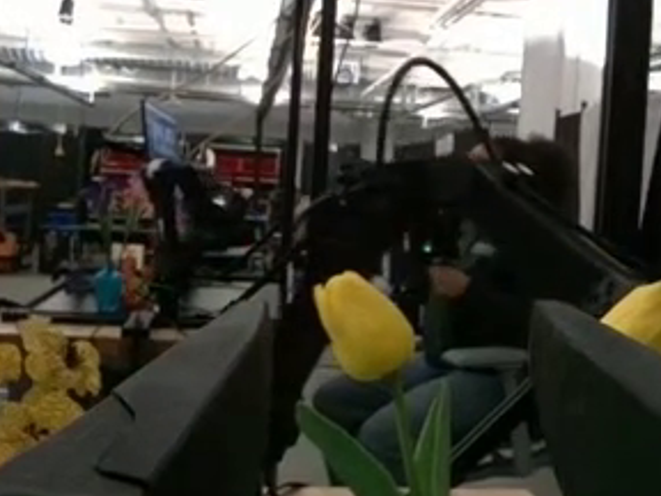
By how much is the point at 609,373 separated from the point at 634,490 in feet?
0.040

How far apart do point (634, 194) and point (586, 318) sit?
697 mm

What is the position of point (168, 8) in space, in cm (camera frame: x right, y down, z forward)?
(-119.2, -177.3, 540.8)

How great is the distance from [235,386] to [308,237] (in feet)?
1.824

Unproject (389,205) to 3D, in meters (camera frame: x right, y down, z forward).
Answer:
(0.046, -0.034, 0.584)

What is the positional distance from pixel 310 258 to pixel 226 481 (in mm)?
559

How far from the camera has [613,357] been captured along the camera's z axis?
0.277ft

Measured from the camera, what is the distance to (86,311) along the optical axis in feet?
6.335

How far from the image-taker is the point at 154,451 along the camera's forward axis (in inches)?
2.52

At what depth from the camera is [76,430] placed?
6.8cm

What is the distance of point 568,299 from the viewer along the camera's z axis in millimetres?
499

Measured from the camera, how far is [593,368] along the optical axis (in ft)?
0.276

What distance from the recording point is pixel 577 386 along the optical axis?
0.292 ft

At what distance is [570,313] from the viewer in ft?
0.325

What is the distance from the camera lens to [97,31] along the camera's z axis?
17.850 ft

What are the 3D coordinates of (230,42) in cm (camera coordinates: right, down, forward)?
(-74.5, -154.0, 549.7)

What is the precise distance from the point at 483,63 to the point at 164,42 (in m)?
2.353
